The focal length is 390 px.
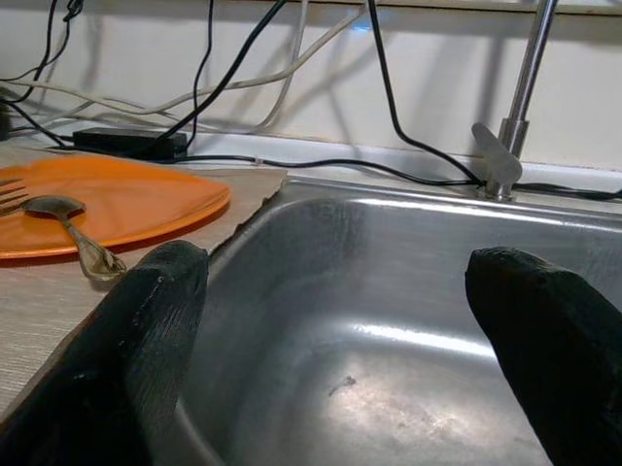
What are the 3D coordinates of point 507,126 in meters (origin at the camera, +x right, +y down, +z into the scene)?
(0.214, -0.112, 0.422)

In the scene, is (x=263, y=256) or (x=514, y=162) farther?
(x=514, y=162)

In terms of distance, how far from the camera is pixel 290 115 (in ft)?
1.718

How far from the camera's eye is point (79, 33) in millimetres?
530

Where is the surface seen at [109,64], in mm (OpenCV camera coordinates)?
(-278, -228, 537)

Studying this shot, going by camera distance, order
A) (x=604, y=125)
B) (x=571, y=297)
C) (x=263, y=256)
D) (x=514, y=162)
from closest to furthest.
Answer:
(x=571, y=297) → (x=263, y=256) → (x=514, y=162) → (x=604, y=125)

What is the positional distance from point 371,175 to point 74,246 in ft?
1.192

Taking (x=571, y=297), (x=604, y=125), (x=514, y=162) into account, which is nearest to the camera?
(x=571, y=297)

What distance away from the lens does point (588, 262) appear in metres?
0.408

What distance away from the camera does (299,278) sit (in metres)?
0.420

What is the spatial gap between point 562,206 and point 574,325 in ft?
1.536

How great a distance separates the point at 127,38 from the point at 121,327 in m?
0.573

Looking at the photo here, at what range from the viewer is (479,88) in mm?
471

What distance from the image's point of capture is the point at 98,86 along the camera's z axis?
1.810 ft

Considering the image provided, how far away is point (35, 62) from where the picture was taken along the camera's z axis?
1.821 ft

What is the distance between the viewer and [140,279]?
74 mm

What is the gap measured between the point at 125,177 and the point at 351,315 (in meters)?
0.288

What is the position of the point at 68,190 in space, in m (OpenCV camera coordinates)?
(-0.207, -0.033, 0.333)

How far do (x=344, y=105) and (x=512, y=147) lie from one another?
20.7 cm

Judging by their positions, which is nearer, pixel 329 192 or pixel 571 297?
pixel 571 297

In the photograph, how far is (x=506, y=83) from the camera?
1.518ft

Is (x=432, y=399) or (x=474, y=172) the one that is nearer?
(x=432, y=399)

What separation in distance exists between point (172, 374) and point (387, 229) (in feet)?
1.238
